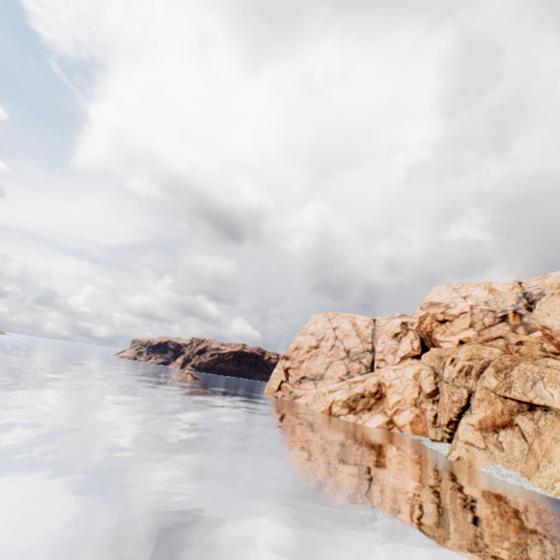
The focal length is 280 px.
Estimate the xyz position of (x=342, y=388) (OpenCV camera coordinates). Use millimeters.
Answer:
(12980, 22602, 58094)

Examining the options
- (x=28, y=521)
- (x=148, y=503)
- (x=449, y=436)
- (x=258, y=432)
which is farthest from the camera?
(x=449, y=436)

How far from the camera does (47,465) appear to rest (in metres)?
16.7

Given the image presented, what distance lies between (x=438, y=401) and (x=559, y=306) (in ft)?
69.6

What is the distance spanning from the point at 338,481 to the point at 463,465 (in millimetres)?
20160

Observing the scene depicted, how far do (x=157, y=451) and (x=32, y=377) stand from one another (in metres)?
41.0

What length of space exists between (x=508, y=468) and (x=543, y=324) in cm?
2173

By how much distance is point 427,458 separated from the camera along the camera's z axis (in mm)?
31844

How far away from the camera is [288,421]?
41938mm

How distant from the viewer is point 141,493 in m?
15.2

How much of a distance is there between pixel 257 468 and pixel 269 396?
170ft

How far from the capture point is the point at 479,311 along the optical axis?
186ft

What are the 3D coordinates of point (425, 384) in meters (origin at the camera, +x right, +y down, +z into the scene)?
(21.89, 15.71, 42.06)

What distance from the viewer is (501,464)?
99.6ft

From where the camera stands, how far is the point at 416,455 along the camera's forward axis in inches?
1287

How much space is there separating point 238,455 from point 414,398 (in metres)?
39.2

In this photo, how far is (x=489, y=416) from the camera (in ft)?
112

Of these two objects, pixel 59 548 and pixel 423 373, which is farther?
pixel 423 373

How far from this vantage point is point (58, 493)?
1390 centimetres

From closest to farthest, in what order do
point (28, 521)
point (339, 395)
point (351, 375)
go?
point (28, 521) < point (339, 395) < point (351, 375)

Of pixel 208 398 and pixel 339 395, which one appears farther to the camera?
pixel 339 395

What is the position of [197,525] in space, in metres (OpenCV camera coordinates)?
(-3.86, 11.45, 13.06)

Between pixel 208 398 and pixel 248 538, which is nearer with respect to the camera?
pixel 248 538
